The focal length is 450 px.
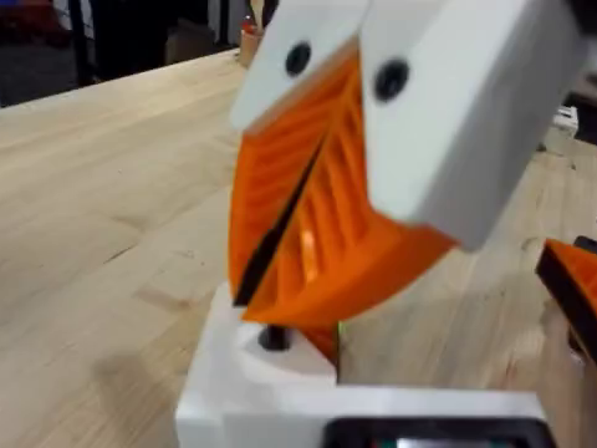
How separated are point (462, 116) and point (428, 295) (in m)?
0.333

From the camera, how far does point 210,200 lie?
488 mm

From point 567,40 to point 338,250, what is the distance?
0.082 meters

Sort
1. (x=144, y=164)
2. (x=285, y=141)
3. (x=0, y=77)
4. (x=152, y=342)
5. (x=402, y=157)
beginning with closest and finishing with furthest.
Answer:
1. (x=402, y=157)
2. (x=285, y=141)
3. (x=152, y=342)
4. (x=144, y=164)
5. (x=0, y=77)

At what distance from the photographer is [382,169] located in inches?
4.35

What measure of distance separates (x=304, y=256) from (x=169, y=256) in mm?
296

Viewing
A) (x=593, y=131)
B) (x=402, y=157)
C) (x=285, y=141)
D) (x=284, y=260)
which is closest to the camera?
(x=402, y=157)

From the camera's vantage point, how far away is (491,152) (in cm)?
10.9

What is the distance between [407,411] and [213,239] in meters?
0.358

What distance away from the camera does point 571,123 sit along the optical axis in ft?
2.669

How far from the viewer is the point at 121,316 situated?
348 mm

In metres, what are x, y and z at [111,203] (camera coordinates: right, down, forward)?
(-0.183, -0.020, 0.462)

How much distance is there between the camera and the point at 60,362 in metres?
0.312

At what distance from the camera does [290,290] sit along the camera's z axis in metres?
0.136

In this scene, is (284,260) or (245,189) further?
(245,189)

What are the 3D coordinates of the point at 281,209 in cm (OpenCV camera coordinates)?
(-0.6, -0.5, 15.7)

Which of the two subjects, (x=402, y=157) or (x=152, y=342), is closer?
(x=402, y=157)

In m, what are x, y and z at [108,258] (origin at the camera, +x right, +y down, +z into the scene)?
(-0.160, 0.029, 0.398)

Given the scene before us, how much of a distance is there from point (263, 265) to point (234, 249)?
0.052ft

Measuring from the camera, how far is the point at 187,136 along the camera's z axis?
1.974ft

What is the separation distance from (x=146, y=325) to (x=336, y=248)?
25.7 centimetres

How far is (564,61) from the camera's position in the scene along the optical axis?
0.115 metres
